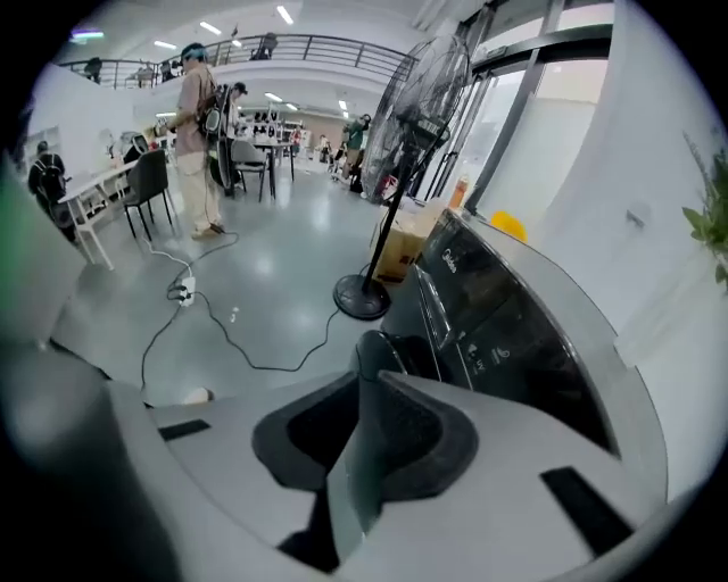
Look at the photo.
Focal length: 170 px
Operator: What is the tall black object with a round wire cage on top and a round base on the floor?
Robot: A standing fan
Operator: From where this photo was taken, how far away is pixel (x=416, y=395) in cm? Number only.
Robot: 7.5
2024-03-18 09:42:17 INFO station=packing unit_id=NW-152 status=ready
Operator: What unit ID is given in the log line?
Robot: The unit ID in the log line is NW-152.
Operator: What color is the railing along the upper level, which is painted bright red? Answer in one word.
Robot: Black
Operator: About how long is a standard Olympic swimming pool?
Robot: A standard Olympic swimming pool is 50 metres long.
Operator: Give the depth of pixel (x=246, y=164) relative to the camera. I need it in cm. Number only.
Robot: 155.7
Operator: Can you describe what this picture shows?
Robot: A fisheye view of a bright indoor space with a grey floor, people standing near tables and chairs, a fan, a dark appliance, and gripper jaws in the foreground.
